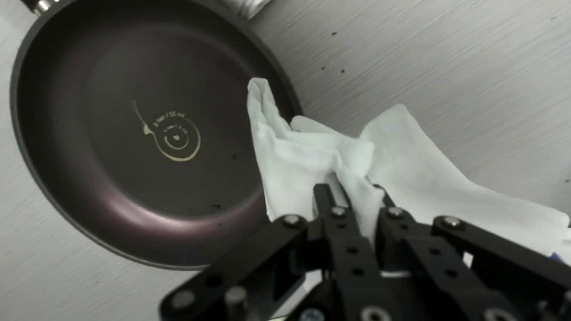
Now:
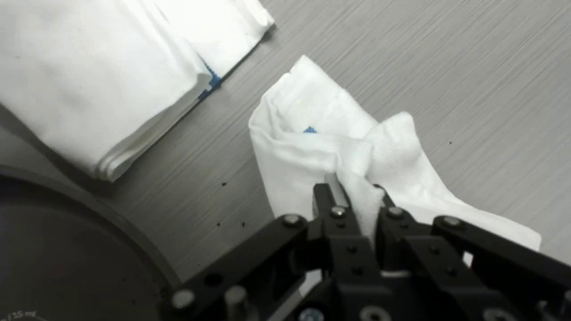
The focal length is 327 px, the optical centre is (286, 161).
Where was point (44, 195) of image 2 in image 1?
[191, 24]
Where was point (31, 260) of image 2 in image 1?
[179, 75]
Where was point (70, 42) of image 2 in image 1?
out of view
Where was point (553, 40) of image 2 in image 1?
out of view
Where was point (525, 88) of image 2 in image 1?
out of view
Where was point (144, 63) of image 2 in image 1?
out of view
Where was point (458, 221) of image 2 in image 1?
on the gripper
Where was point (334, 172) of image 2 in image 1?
moved
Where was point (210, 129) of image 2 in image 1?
out of view
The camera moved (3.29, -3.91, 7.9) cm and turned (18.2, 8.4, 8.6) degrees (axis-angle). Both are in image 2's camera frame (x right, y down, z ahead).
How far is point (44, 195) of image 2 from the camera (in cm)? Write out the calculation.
Match in image 1: (191, 24)
Lens distortion: small
Without the rotation = (191, 24) rotated by (-18.2, -8.4, -8.6) degrees = (133, 149)
Parallax in x = 133 - 44 = 89 px
Pixels from centre = 133 - 286 = -153 px
Depth = (focal length * move right - pixels from centre * move ahead) / parallax = (327 * 3.29 - (-153) * 7.9) / 89 = (1075.83 - (-1208.7)) / 89 = 2284.53 / 89 = 25.7 cm
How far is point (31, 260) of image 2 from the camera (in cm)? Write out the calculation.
Match in image 1: (179, 75)
Lens distortion: small
Without the rotation = (179, 75) rotated by (-18.2, -8.4, -8.6) degrees = (122, 200)
Parallax in x = 122 - 31 = 91 px
Pixels from centre = 122 - 286 = -164 px
Depth = (focal length * move right - pixels from centre * move ahead) / parallax = (327 * 3.29 - (-164) * 7.9) / 91 = (1075.83 - (-1295.6)) / 91 = 2371.43 / 91 = 26.1 cm
